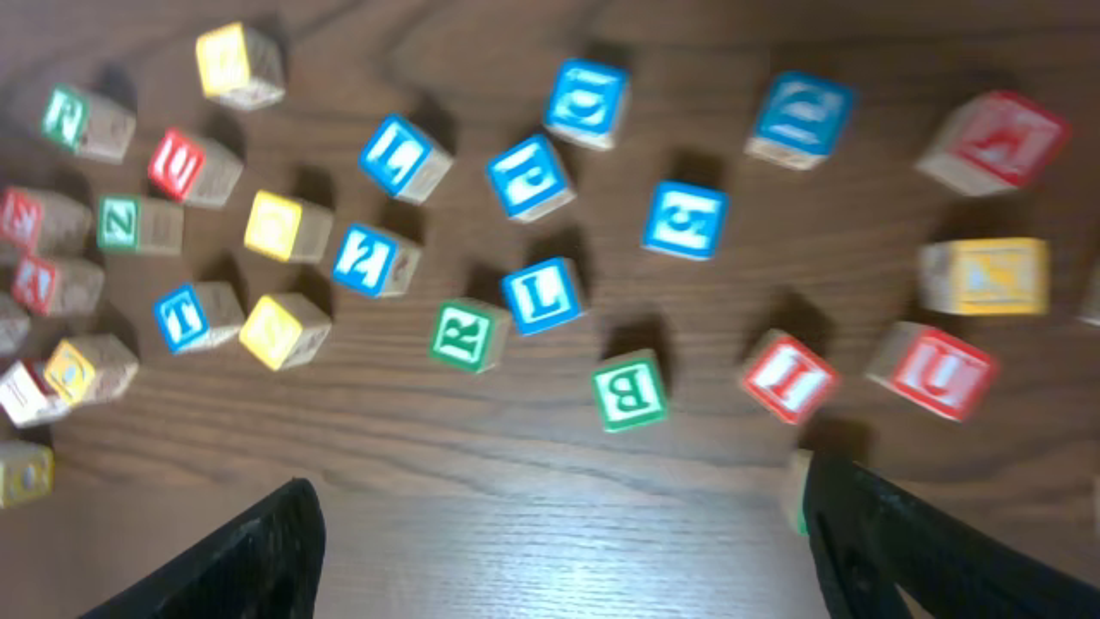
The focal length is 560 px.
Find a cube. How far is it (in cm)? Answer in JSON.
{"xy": [528, 179], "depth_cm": 26.4}
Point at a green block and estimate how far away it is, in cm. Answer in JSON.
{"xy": [628, 387], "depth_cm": 25.9}
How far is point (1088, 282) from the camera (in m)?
0.24
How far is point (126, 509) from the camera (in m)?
0.37
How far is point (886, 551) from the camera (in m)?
0.07
